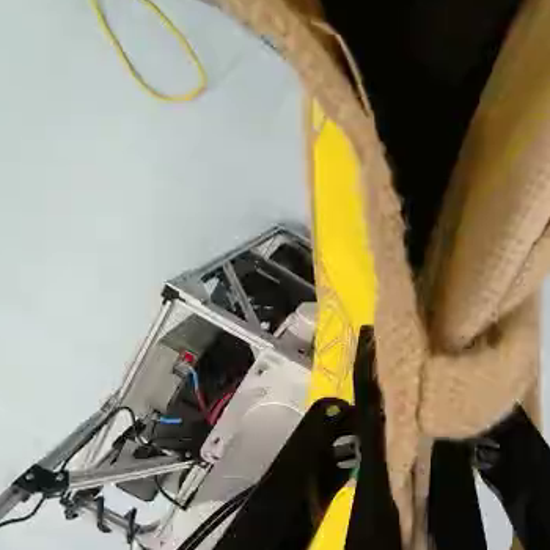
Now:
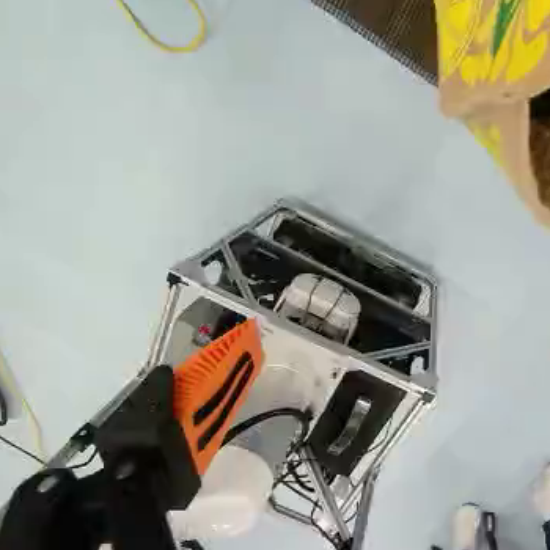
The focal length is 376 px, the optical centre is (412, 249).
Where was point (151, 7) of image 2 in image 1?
[151, 58]
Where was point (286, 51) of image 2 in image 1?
[284, 115]
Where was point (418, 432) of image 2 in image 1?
hidden
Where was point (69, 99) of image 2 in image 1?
[45, 136]
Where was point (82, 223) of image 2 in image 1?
[34, 264]
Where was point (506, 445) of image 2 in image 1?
hidden
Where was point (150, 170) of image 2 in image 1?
[121, 215]
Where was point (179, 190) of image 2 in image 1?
[150, 239]
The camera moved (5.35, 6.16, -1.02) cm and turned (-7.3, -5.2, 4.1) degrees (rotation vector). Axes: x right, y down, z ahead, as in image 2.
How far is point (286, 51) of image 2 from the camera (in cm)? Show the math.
Match in image 1: (284, 115)
Lens distortion: small
Corrected for the turn = (284, 115) rotated by (7.3, 5.2, -4.1) degrees = (304, 72)
Parallax in y = 72 - 51 = 21 px
Pixels from centre = 72 - 249 = -177 px
Depth = (focal length * move down - pixels from centre * move ahead) / parallax = (376 * 6.16 - (-177) * (-1.02)) / 21 = (2316.16 - 180.54) / 21 = 2135.62 / 21 = 101.7 cm
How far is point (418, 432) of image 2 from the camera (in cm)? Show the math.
Match in image 1: hidden, so can't triangulate
Depth by eye ≈ 152.3 cm
